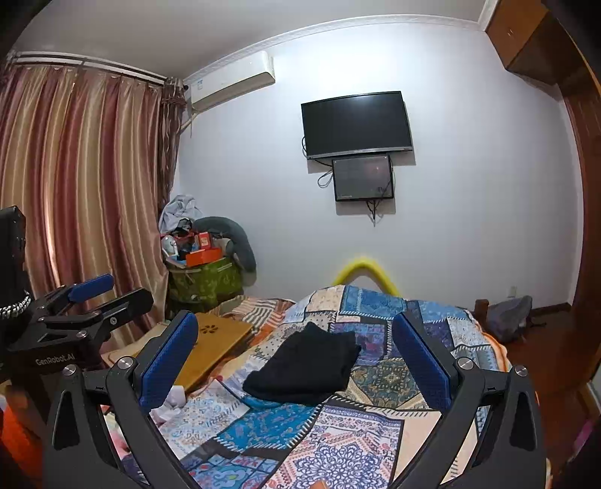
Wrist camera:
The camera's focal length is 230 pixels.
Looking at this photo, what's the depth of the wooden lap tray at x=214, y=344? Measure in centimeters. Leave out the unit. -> 79.5
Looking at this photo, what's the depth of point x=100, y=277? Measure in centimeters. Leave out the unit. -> 18.4
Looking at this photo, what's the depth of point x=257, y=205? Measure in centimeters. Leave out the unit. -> 181.0
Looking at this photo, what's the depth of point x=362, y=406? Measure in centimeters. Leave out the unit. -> 38.5
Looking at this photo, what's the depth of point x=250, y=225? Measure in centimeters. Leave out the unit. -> 186.6
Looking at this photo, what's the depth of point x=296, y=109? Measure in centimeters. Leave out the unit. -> 153.7
